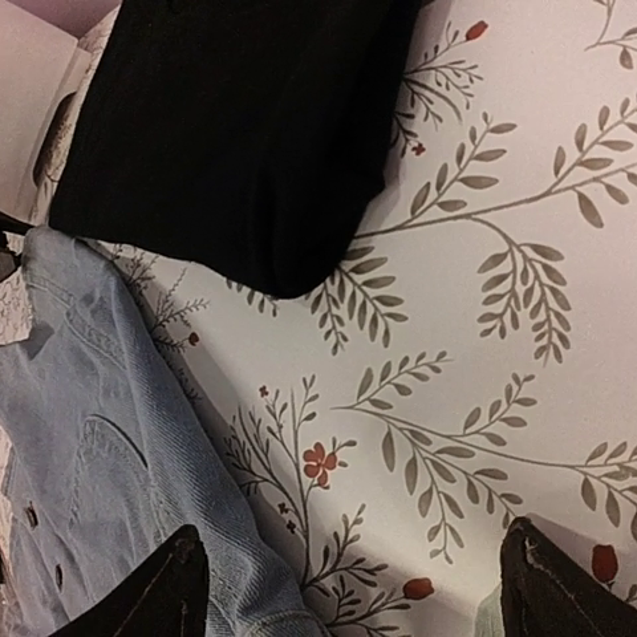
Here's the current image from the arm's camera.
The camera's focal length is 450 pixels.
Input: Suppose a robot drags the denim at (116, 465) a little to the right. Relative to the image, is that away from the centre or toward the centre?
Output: toward the centre
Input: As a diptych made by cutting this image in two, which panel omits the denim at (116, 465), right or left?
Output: right
